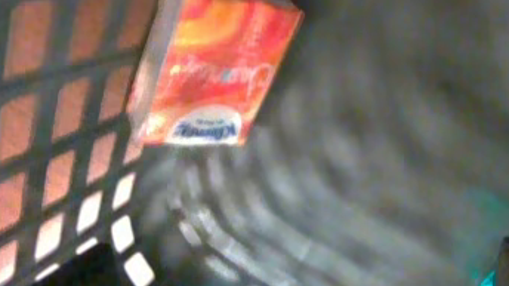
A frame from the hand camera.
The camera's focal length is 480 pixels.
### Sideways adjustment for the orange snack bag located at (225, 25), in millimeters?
left 31 mm

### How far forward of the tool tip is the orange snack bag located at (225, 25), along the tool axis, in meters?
approximately 0.106 m

